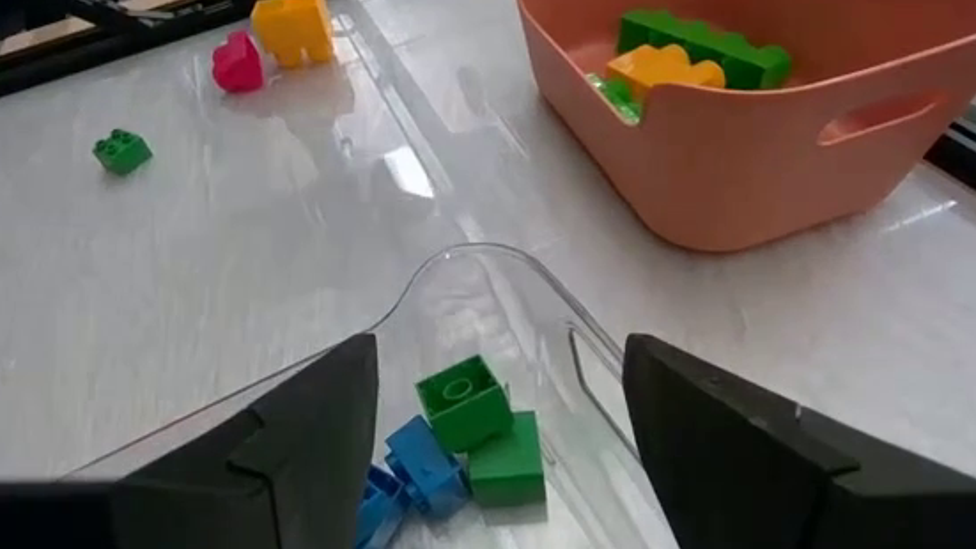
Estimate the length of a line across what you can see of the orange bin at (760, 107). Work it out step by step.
Physical span ≈ 23.5 cm
Edges: (546, 100), (971, 100)
Span in the image = 971 - 546 = 425 px
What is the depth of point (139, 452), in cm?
30.7
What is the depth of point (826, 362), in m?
0.276
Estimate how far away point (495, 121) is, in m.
0.448
